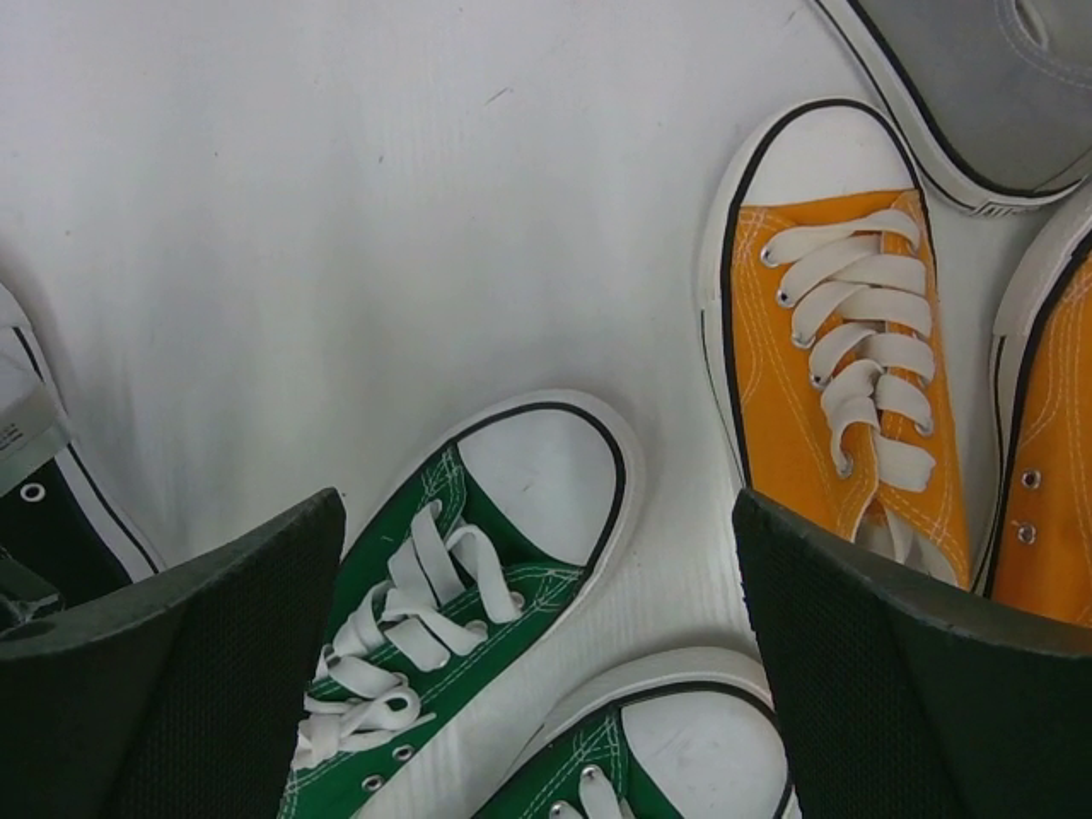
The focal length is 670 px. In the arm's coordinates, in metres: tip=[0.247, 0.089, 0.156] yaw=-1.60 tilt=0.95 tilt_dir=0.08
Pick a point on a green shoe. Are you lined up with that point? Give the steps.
Green shoe: at (505, 528)
Where the gripper would land if lowered vertically: (579, 485)
Gap right in the image ≈ -0.028 m
Gap up in the image ≈ -0.016 m
Image right, in the arm's axes = (cos(yaw), sin(yaw)) = (cos(-1.60), sin(-1.60)) = (-0.029, -1.000)
Image up, in the arm's axes = (-sin(yaw), cos(yaw)) = (1.000, -0.029)
Move = gap right × image right + gap up × image up = -0.028 × (-0.029, -1.000) + (-0.016) × (1.000, -0.029) = (-0.015, 0.028) m
Goal = tip + move = (0.247, 0.089) + (-0.015, 0.028) = (0.232, 0.117) m
Distance to move = √((-0.015)² + 0.028²) = 0.032 m
Lined up (within 0.02 m)? 0.032 ≥ 0.02, so no
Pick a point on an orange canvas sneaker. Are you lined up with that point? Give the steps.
Orange canvas sneaker: at (821, 319)
Where the gripper would land if lowered vertically: (579, 485)
Gap right in the image ≈ 0.088 m
Gap up in the image ≈ 0.060 m
Image right, in the arm's axes = (cos(yaw), sin(yaw)) = (cos(-1.60), sin(-1.60)) = (-0.029, -1.000)
Image up, in the arm's axes = (-sin(yaw), cos(yaw)) = (1.000, -0.029)
Move = gap right × image right + gap up × image up = 0.088 × (-0.029, -1.000) + 0.060 × (1.000, -0.029) = (0.057, -0.090) m
Goal = tip + move = (0.247, 0.089) + (0.057, -0.090) = (0.304, -0.001) m
Distance to move = √(0.057² + (-0.090)²) = 0.107 m
Lined up (within 0.02 m)? 0.107 ≥ 0.02, so no
